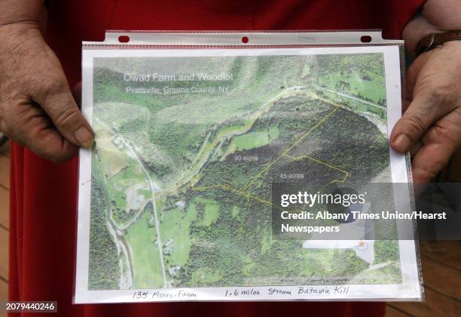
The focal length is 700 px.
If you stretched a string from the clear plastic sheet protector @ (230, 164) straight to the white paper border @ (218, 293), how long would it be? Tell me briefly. Straight line: 4.3 inches.
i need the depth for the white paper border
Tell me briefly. Somewhere near 23.2 inches.
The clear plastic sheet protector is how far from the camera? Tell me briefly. Maybe 23.8 inches.
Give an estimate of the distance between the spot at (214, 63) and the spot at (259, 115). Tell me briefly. It comes to 2.4 inches.
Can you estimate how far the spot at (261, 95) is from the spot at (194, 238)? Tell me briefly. Somewhere around 5.4 inches.
